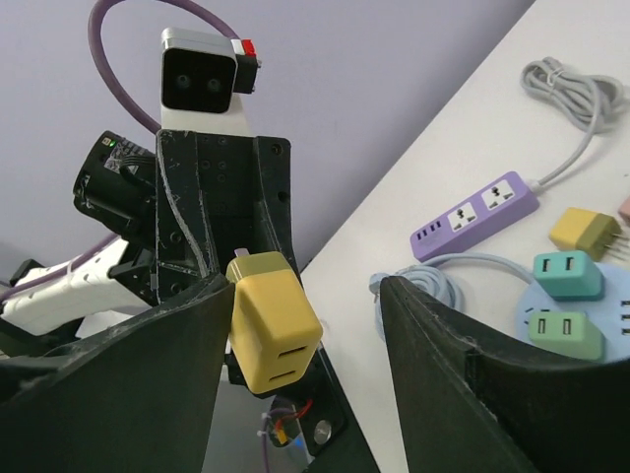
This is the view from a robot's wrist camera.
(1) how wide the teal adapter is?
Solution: 2.1 in.
